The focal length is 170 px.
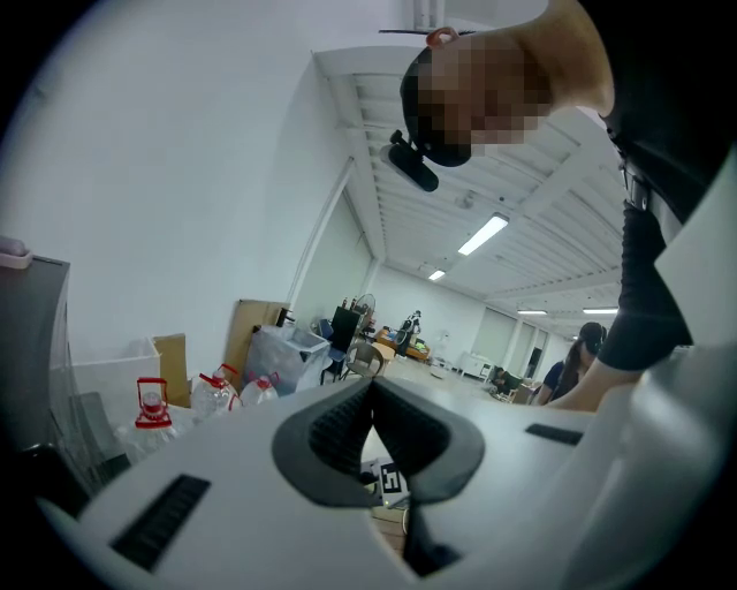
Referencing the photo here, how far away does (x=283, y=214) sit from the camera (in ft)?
3.59

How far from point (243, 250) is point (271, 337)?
61.2 cm

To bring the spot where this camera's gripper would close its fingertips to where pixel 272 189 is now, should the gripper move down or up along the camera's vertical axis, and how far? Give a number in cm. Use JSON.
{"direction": "up", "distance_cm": 69.4}

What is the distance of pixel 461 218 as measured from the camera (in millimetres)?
2134

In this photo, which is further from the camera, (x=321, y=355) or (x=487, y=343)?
(x=487, y=343)

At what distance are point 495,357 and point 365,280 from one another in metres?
5.20

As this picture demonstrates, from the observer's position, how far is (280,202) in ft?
3.31

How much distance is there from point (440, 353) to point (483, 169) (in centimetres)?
513.2

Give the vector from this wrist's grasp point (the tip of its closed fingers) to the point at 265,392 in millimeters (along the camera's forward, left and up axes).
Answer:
(737, 611, -523)

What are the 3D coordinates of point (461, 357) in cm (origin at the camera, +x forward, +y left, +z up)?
(511.4, -299.7, -210.3)

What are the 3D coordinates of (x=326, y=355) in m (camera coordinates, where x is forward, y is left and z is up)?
(1.482, 0.381, -0.555)

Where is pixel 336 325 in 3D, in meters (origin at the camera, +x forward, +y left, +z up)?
(2.476, 0.469, -0.467)

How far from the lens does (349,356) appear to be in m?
2.31

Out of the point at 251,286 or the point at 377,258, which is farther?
the point at 377,258

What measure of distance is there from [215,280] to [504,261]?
3.81 metres

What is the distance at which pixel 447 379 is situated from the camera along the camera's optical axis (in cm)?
395.2

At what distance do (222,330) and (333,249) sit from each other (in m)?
1.78

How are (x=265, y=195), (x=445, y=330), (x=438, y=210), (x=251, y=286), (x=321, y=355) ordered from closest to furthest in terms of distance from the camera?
1. (x=265, y=195)
2. (x=251, y=286)
3. (x=321, y=355)
4. (x=438, y=210)
5. (x=445, y=330)

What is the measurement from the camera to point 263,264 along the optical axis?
1.08 meters

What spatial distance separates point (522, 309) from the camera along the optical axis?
13.937 feet

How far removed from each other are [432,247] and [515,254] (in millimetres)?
1599

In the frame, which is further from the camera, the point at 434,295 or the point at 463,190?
the point at 434,295

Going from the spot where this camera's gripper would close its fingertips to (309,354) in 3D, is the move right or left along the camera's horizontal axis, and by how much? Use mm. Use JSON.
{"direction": "left", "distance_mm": 412}

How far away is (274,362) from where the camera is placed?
42.92 inches

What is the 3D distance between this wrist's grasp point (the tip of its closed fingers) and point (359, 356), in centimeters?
231.1

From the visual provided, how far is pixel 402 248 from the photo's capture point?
420.8cm

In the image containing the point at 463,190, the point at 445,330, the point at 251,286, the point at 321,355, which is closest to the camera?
the point at 251,286
